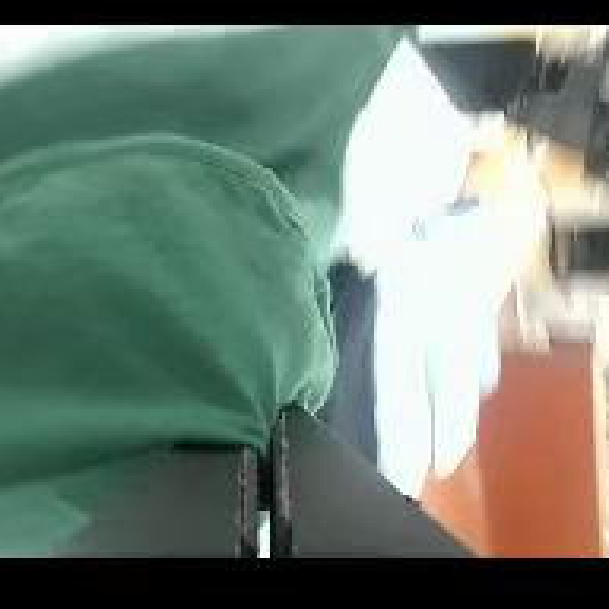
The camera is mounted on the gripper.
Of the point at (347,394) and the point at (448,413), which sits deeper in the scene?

point at (448,413)

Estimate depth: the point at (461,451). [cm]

125.4

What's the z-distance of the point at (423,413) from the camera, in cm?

111.6

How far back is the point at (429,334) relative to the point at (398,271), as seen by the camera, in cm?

15.9

